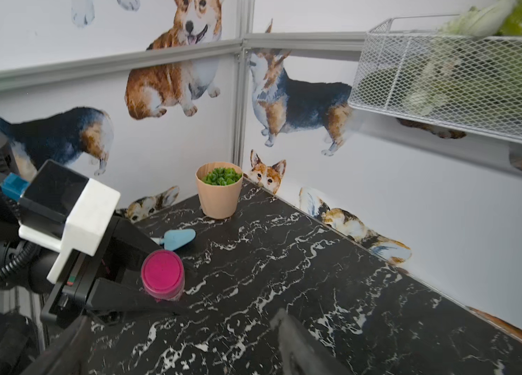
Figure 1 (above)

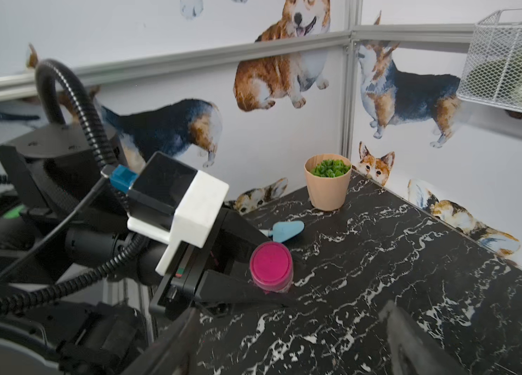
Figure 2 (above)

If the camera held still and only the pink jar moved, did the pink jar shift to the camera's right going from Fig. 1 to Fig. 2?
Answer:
yes
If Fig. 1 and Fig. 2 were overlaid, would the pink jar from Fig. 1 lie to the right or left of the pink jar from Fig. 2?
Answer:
left
